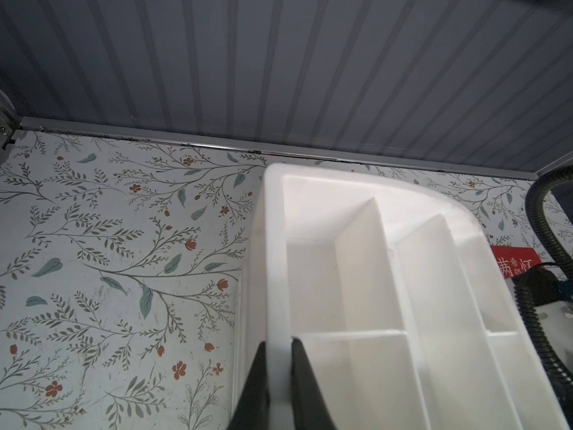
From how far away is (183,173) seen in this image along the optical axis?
0.408 m

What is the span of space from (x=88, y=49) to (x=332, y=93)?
1.218ft

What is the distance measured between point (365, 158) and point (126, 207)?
45.6cm

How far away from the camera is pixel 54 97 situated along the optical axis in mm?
388

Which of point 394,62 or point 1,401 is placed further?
point 394,62

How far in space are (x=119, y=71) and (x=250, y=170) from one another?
0.244 meters

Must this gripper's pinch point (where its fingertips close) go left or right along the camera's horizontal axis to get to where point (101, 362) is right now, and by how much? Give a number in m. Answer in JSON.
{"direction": "left", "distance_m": 0.214}

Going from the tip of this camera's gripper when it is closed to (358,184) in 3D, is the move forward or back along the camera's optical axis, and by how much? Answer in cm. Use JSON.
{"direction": "forward", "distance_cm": 5.2}

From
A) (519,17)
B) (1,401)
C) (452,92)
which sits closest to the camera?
(1,401)

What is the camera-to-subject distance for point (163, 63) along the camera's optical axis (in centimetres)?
35.6

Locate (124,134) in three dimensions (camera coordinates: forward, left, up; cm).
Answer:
(41.9, 28.8, 13.4)

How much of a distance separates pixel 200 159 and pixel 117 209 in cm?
15.1

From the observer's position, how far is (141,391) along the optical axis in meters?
0.274

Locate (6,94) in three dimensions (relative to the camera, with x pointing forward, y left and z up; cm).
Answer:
(37.8, 45.8, 18.5)

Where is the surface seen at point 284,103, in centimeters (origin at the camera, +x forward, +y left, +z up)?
(42.8, 0.3, 18.5)

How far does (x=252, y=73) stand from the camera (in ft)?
1.238

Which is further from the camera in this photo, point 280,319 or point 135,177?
point 135,177

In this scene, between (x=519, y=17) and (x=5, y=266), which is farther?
(x=519, y=17)

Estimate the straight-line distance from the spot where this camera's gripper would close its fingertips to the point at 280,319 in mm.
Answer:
15

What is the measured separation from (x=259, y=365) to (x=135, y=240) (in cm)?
33.8

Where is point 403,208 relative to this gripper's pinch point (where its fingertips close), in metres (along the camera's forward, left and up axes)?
(0.074, -0.084, 0.054)

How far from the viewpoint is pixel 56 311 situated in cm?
28.7

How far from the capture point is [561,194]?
0.629 metres

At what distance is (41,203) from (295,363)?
444 mm

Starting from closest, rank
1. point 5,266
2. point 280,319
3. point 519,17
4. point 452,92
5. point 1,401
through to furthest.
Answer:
point 280,319 → point 1,401 → point 5,266 → point 519,17 → point 452,92

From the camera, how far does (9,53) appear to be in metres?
0.328

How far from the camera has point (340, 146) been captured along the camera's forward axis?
0.527 metres
